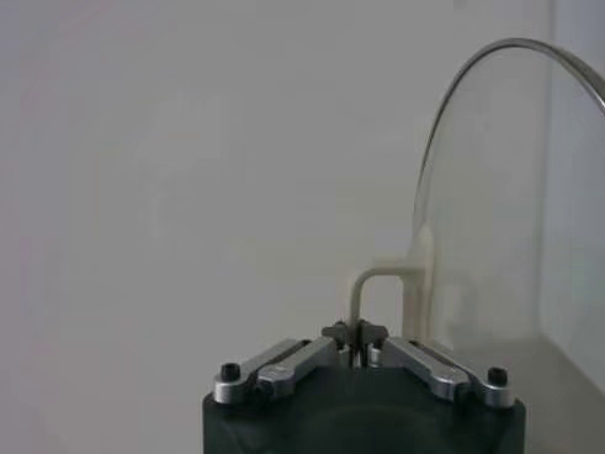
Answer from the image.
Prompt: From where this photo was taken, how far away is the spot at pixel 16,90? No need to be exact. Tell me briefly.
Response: 62 cm, roughly.

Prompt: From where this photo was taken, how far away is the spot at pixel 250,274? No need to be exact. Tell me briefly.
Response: 63 cm, roughly.

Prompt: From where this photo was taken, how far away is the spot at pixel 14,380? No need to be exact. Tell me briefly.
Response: 76 cm, roughly.

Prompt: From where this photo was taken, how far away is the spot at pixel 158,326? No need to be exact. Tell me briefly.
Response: 69 cm, roughly.

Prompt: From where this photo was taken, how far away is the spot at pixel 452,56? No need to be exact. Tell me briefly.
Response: 51 cm, roughly.

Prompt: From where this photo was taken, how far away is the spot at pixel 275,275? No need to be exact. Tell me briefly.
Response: 63 cm, roughly.

